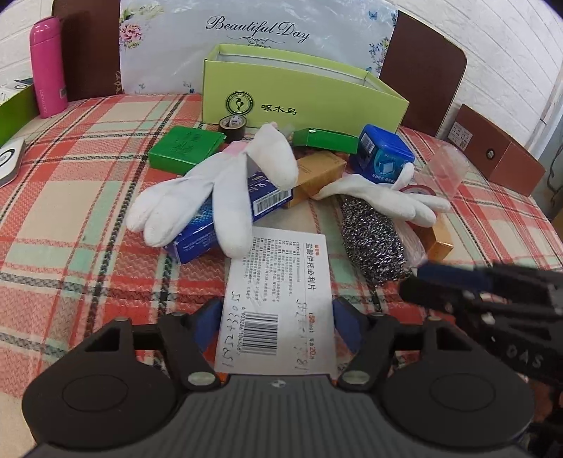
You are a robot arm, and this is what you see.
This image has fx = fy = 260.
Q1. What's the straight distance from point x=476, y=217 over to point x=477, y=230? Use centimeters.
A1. 4.2 centimeters

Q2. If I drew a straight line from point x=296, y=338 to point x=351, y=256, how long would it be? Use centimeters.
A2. 9.8 centimeters

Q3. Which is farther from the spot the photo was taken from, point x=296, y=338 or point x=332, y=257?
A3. point x=332, y=257

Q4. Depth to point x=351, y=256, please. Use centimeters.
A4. 20.3 centimeters

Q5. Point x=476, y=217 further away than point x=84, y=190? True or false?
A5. true

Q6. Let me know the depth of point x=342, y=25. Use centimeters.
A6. 33.3 centimeters

